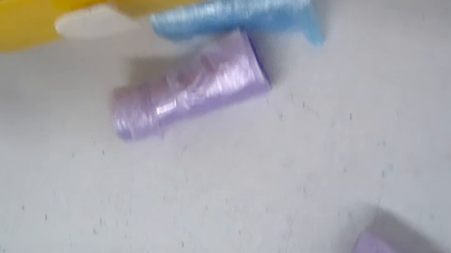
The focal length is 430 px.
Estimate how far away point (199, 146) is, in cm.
29.5
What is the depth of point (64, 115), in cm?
34.2
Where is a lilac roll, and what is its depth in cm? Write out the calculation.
Pixel: (221, 79)
Opposite edges: (114, 123), (257, 58)
Apparent size = √((257 - 114)² + (123 - 58)²) = 157 px
Physical size ≈ 10.3 cm
Depth = focal length · physical size / apparent size = 430 · 10.3 / 157 = 28.2 cm
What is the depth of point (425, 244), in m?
0.237
